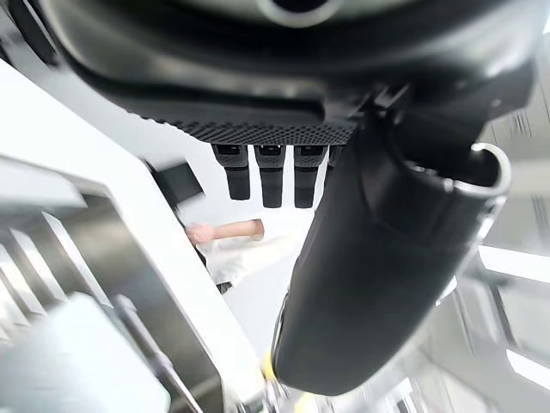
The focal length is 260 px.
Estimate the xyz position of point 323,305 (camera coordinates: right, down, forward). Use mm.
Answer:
(9, 21, 63)

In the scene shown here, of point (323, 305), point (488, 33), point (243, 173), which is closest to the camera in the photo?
point (488, 33)

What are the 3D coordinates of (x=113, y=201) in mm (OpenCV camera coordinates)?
(-257, -26, 376)

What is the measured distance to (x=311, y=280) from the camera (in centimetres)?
6.3

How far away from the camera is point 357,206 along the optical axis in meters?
0.05

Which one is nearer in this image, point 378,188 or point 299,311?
point 378,188

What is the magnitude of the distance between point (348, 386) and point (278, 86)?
8.4cm

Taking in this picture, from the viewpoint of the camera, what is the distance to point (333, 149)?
0.347ft

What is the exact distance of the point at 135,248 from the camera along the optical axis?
39.0 cm

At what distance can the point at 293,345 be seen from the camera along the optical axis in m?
0.08

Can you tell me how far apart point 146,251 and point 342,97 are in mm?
426

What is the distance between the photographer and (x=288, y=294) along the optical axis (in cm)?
7.8

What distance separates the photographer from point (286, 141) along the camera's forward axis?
0.08 metres

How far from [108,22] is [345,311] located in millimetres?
69

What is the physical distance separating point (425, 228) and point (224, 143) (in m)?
0.06

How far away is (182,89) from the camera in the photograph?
46 mm

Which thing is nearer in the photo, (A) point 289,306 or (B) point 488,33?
(B) point 488,33

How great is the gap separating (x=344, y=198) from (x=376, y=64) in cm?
2.4

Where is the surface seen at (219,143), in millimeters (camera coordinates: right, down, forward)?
(-22, -24, 82)

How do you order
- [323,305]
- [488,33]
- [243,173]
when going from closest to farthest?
[488,33] → [323,305] → [243,173]

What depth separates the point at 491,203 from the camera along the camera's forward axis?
43mm

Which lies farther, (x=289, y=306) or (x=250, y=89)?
(x=289, y=306)
